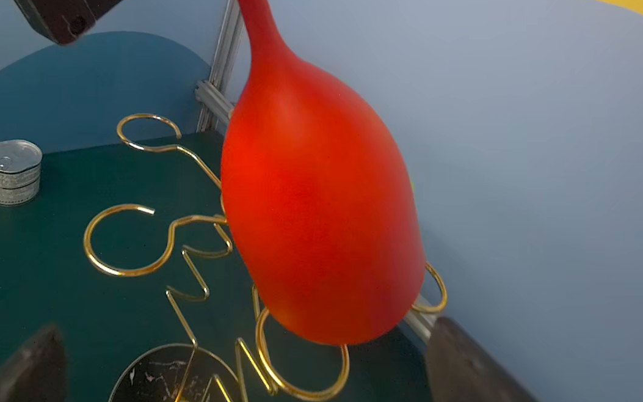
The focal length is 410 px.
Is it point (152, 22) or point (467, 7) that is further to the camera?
point (152, 22)

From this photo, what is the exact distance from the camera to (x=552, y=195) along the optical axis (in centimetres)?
54.4

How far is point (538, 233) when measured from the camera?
567 millimetres

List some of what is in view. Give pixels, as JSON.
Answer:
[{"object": "red wine glass", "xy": [320, 216]}]

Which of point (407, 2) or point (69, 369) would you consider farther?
point (407, 2)

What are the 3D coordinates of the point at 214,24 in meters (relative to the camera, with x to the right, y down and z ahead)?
(-0.223, -0.349, 0.801)

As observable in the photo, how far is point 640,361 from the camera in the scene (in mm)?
541

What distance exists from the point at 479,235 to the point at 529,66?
211 mm

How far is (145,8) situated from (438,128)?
1.773 ft

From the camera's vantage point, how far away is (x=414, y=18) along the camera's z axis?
58.7cm

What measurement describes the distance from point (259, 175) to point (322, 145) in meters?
0.02

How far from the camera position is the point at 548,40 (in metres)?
0.50

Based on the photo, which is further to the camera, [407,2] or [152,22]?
[152,22]

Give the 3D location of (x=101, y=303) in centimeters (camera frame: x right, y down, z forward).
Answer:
(-28.3, 12.4, 52.0)

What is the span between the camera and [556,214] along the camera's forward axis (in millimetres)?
548

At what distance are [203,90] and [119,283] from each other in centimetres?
45.9

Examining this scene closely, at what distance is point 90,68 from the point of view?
67.2 centimetres

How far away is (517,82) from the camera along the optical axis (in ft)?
1.75
